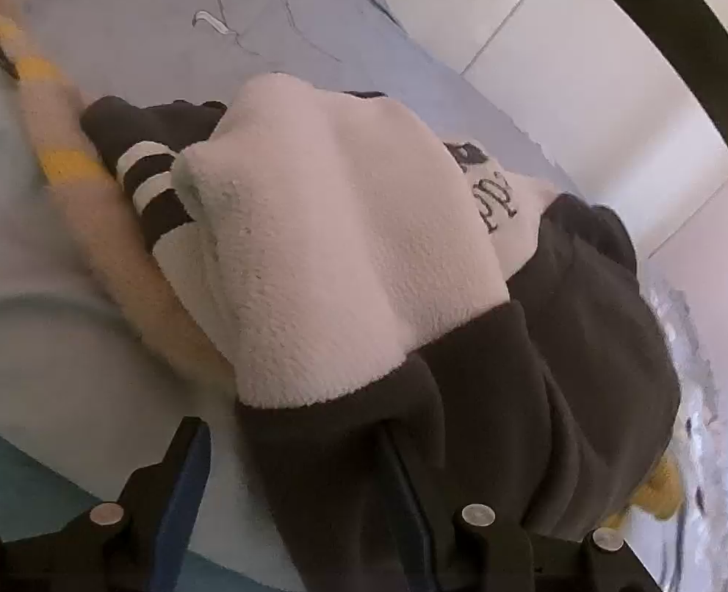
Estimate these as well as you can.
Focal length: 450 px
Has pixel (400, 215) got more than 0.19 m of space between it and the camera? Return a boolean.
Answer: false
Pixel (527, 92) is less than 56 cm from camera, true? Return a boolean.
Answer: false
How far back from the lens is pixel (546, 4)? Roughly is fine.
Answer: approximately 104 cm
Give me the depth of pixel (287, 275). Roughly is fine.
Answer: approximately 10 cm
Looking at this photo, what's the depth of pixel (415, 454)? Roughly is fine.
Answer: approximately 9 cm
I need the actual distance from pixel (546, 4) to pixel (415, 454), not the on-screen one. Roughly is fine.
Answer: approximately 140 cm
